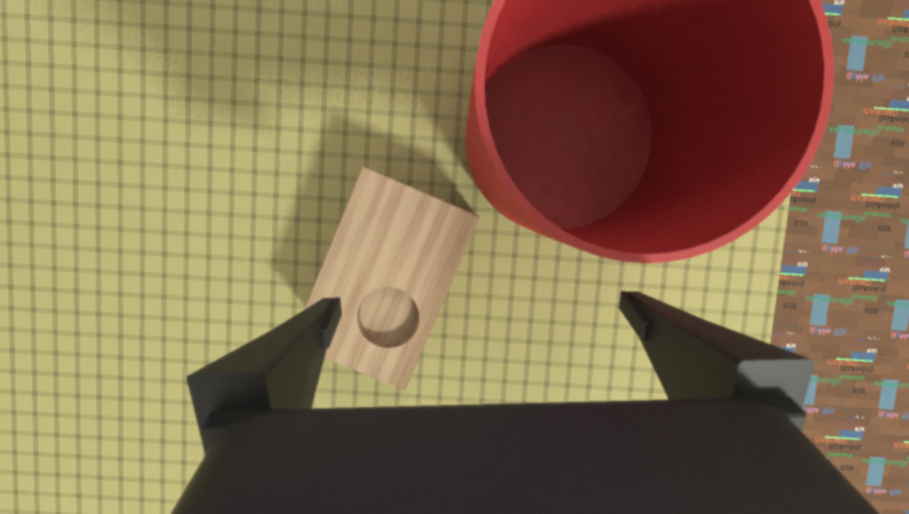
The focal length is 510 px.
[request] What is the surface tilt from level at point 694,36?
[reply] 90 deg
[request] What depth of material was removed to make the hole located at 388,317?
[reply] 0.8 cm
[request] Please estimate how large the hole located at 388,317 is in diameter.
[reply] 2.6 cm
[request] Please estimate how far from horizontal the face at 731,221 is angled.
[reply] 90 deg
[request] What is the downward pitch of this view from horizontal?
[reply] 84 deg
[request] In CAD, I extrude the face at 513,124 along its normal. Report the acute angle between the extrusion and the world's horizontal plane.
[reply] 90 deg
